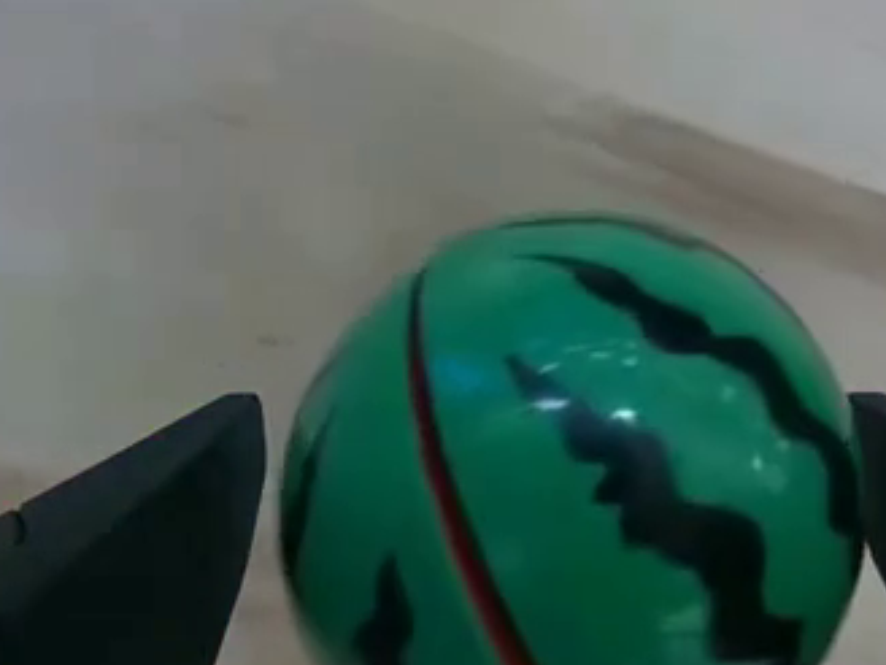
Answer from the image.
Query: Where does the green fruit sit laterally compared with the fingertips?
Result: Left 0.004m.
